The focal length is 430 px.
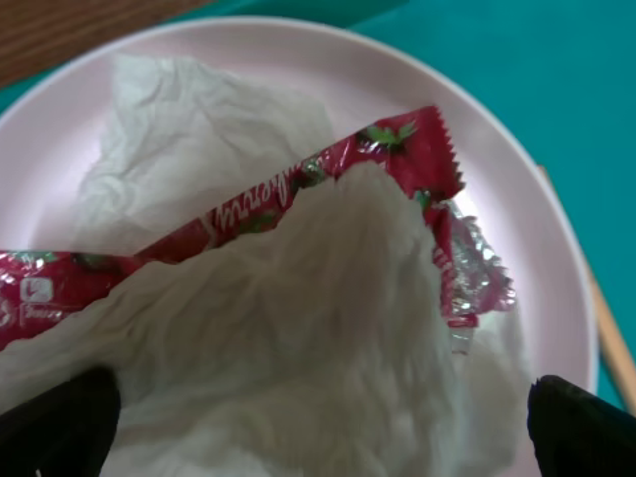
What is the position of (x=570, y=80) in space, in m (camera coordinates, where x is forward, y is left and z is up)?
(0.132, -0.079, 0.049)

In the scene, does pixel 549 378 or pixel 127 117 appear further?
pixel 127 117

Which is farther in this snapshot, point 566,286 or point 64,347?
point 566,286

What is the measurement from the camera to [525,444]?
0.411 ft

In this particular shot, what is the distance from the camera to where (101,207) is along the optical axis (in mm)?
121

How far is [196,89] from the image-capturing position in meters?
0.117

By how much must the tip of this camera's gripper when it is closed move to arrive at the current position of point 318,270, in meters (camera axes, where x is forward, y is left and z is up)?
(0.007, 0.001, 0.026)

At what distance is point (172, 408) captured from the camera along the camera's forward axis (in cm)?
10.0

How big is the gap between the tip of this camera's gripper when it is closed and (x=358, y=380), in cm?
0.9

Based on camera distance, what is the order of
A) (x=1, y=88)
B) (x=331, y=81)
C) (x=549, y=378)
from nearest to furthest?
(x=549, y=378) → (x=331, y=81) → (x=1, y=88)

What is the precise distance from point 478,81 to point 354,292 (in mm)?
81

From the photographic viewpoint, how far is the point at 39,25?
0.444 ft

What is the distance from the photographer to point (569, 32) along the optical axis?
13.1 centimetres

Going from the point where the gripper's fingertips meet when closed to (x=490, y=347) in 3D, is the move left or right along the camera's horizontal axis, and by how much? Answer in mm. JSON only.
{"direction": "right", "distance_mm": 48}

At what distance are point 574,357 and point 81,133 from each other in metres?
0.153

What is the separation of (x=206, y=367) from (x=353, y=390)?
0.113 ft

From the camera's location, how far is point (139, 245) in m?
0.120

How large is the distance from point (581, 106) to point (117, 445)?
0.160 meters

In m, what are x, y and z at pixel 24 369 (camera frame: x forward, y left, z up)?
(0.100, 0.068, -0.030)

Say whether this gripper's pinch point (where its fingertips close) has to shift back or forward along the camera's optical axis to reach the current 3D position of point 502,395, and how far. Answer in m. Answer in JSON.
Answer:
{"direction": "forward", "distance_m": 0.026}

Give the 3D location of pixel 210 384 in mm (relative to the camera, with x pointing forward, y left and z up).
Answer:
(101, 25, -34)

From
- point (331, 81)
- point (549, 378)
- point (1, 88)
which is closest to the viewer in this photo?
point (549, 378)

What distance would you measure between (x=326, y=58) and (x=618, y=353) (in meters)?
0.127

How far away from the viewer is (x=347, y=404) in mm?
96

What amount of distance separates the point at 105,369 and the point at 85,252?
0.123 ft

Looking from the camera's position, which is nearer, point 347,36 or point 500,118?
point 347,36

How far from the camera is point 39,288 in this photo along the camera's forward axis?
107 mm
